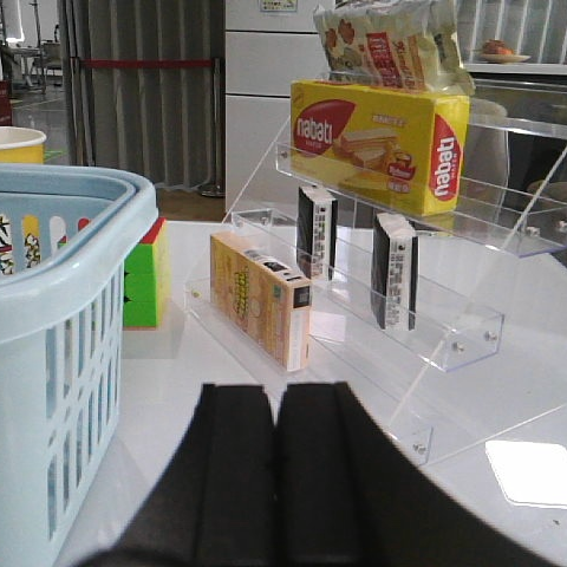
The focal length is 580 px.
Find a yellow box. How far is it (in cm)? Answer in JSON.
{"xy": [382, 144], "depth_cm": 48.3}
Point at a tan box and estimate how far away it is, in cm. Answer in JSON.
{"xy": [261, 294], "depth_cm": 51.6}
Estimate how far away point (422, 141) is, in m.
0.445
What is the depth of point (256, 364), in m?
0.522
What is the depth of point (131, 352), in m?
0.537
